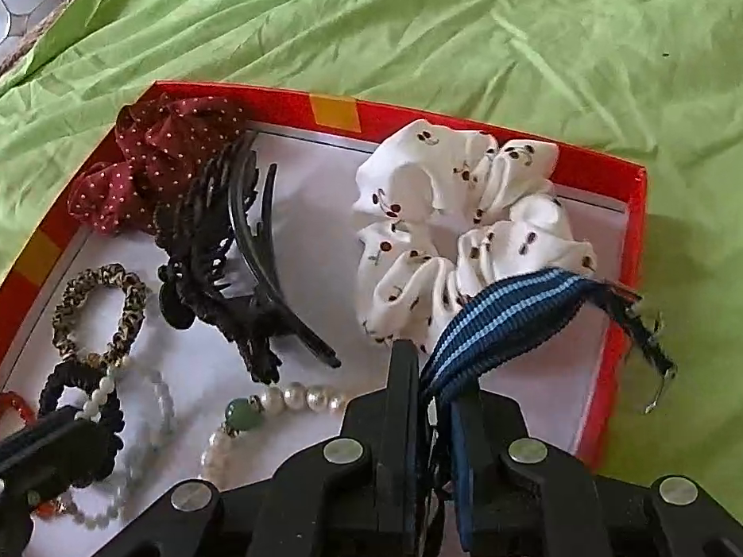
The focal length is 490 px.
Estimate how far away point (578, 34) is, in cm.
25.4
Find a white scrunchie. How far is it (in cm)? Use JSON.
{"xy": [424, 172], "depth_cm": 16.0}
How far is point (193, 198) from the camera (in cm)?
17.0
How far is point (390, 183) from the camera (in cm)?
16.0
